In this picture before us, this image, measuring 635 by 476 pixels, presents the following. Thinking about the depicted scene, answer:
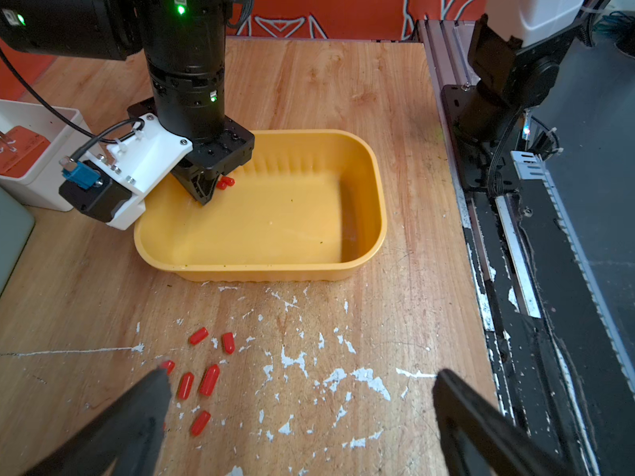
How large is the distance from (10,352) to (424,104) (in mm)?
604

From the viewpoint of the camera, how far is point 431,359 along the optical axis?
0.27 metres

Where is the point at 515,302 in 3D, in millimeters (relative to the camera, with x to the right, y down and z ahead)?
(208, 64, 301)

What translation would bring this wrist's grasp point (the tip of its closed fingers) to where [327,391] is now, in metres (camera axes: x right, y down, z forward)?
(0.016, 0.085, 0.156)

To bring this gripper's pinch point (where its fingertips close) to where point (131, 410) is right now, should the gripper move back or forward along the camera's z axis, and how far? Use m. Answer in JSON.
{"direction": "back", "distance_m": 0.022}

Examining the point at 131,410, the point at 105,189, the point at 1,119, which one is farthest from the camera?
the point at 1,119

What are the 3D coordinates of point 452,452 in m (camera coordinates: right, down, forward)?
(0.041, 0.062, 0.088)

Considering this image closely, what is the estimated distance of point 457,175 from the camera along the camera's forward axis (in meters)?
0.38

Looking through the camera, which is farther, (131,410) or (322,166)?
(322,166)

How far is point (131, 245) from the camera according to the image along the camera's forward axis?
30.8 cm

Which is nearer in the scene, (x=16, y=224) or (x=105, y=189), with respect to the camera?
(x=105, y=189)

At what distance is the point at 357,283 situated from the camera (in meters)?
0.30

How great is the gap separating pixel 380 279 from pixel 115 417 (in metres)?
0.27

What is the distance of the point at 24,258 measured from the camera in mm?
293

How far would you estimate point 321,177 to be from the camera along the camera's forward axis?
357 millimetres

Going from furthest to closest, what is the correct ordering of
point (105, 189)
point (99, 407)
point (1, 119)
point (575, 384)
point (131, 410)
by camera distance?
point (1, 119) > point (575, 384) > point (99, 407) > point (105, 189) > point (131, 410)

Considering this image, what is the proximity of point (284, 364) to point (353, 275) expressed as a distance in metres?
0.11

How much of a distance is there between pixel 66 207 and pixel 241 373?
29.9 cm

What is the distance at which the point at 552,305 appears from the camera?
29.8 cm

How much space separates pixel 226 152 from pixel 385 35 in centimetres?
53.4

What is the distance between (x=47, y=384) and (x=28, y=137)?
265mm

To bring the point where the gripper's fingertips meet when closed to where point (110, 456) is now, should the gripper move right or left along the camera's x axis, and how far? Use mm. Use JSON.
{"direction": "left", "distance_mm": 47}

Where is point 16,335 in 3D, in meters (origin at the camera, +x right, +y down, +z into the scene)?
(-0.313, 0.095, 0.257)

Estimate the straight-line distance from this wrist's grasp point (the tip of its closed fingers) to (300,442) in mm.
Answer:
181

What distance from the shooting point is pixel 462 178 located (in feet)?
1.22

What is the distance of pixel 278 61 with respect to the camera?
48.3 centimetres
